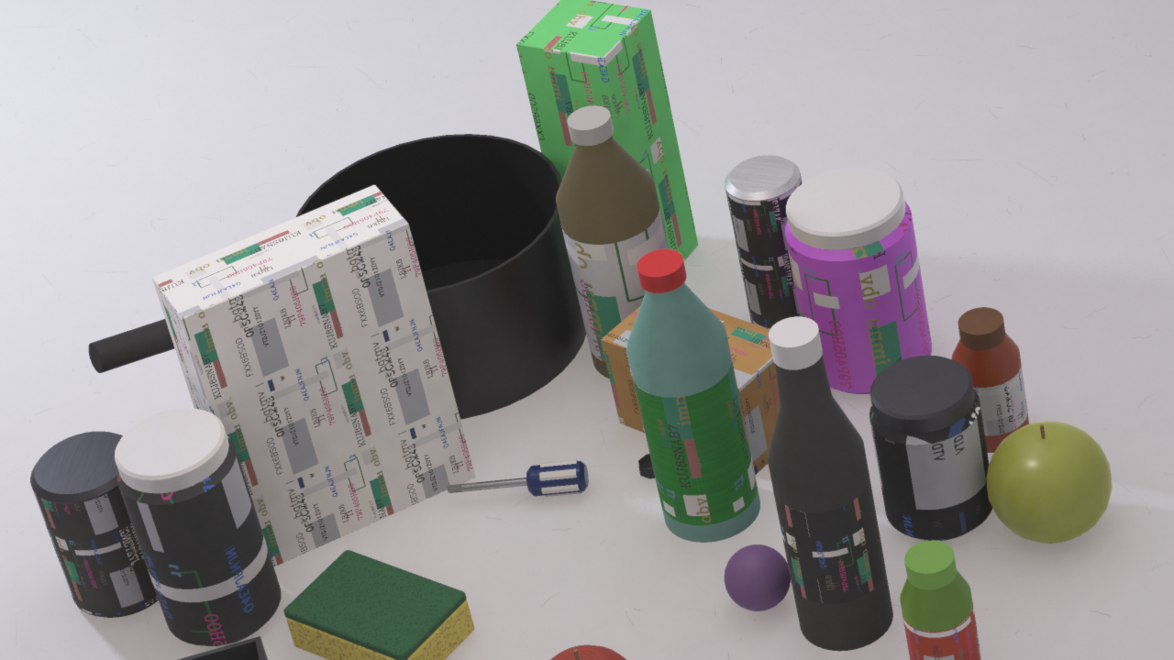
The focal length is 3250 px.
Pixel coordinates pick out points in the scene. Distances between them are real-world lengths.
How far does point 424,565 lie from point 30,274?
0.543 m

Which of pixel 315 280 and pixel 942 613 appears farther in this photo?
pixel 315 280

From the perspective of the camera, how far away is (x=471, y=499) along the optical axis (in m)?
2.242

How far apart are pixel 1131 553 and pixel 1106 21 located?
64.1cm

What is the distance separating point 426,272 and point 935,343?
0.412 meters

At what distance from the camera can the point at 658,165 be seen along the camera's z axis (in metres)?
2.363

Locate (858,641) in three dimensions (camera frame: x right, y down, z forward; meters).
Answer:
(0.171, 0.196, 2.045)

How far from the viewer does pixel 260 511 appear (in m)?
2.193

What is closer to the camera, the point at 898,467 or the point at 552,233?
the point at 898,467

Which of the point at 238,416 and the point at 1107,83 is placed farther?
the point at 1107,83

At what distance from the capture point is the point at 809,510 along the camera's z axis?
1.982 m

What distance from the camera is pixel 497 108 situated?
104.07 inches

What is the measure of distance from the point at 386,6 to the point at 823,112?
0.456m

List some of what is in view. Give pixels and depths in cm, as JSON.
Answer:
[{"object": "ball", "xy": [757, 577], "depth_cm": 206.6}]

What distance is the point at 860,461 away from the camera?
6.494 ft

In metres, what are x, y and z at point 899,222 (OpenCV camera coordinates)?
(0.210, -0.073, 2.189)

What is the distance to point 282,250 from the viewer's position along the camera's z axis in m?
2.134

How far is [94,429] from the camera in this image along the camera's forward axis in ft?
7.840
